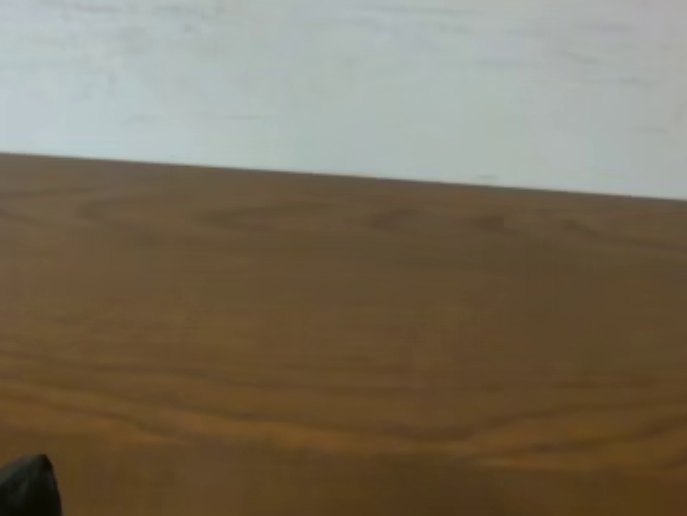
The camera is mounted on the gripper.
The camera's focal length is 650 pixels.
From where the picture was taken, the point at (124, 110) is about 597 millimeters away.
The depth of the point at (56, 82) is 592 millimeters.
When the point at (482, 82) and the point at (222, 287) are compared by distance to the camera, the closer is the point at (222, 287).
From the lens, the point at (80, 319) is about 398 millimeters away.
